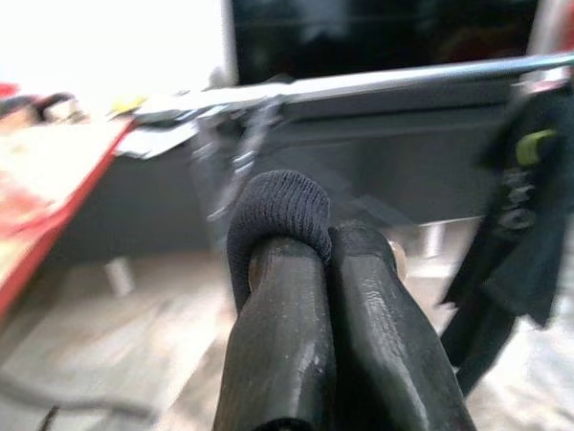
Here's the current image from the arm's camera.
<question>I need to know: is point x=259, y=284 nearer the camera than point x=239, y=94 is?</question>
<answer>Yep.</answer>
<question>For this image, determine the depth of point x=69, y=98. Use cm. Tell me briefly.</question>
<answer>Along the camera's viewing axis, point x=69, y=98 is 122.3 centimetres out.</answer>
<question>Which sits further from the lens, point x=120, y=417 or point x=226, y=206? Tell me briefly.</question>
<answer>Comparing point x=120, y=417 and point x=226, y=206, the more distant object is point x=120, y=417.</answer>
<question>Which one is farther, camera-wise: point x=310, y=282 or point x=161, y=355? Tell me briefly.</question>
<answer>Between point x=310, y=282 and point x=161, y=355, the more distant from the lens is point x=161, y=355.</answer>
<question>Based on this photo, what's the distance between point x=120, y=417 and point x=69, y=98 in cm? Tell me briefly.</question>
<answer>A straight line from point x=120, y=417 to point x=69, y=98 would be 95.2 centimetres long.</answer>
